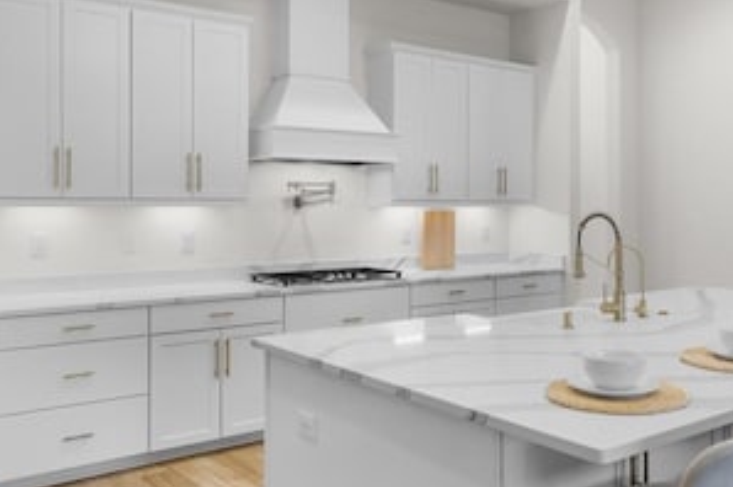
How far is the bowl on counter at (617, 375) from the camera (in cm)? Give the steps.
Opposite edges: (583, 369), (645, 369)
Actual span ≈ 14.7 cm
Span in pixels = 645 - 583 = 62 px
Focal length ≈ 770 px
Distance = focal length × actual span / span in pixels = 770 × 14.7 / 62 = 182.6 cm
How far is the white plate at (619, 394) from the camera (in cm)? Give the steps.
Opposite edges: (565, 386), (660, 388)
Actual span ≈ 22.7 cm
Span in pixels = √((660 - 565)² + (388 - 386)²) = 95 px
Distance = focal length × actual span / span in pixels = 770 × 22.7 / 95 = 184.0 cm
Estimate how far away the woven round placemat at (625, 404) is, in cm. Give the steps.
Opposite edges: (545, 395), (688, 401)
Actual span ≈ 33.0 cm
Span in pixels = √((688 - 545)² + (401 - 395)²) = 143 px
Distance = focal length × actual span / span in pixels = 770 × 33.0 / 143 = 177.7 cm
